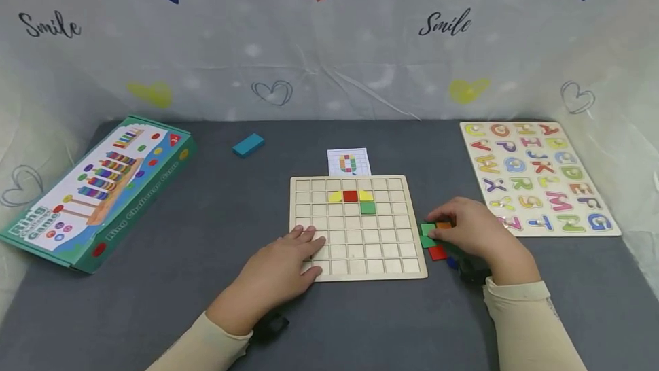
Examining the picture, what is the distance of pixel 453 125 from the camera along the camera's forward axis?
2.389 feet

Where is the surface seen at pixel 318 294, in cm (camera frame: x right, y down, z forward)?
(-1.8, 18.9, 49.7)

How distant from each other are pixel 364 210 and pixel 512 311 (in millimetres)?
278

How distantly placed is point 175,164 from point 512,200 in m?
0.63

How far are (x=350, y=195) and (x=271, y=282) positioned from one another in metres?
0.25

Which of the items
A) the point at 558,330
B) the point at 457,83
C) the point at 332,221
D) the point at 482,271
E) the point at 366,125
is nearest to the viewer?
the point at 558,330

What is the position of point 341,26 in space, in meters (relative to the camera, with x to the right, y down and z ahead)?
(0.020, -0.282, 0.524)

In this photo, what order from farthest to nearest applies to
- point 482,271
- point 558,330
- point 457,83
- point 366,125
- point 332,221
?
point 366,125 → point 457,83 → point 332,221 → point 482,271 → point 558,330

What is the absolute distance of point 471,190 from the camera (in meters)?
0.61

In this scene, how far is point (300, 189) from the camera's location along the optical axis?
603 millimetres

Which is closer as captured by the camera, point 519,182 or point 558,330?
point 558,330

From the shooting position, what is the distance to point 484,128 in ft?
2.26

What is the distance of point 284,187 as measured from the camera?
1.968 ft

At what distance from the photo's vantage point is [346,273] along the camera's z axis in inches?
20.33

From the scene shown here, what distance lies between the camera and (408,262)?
0.53 m

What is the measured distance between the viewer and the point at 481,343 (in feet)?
1.51

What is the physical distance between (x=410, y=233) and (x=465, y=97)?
34.1cm

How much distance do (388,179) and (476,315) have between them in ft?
0.95

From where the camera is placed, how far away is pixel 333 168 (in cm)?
63.6

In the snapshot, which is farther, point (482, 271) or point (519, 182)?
point (519, 182)

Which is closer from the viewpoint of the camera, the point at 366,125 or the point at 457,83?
the point at 457,83

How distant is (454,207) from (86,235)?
1.892 ft

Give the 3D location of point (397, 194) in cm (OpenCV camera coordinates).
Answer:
(12.7, 1.9, 60.1)
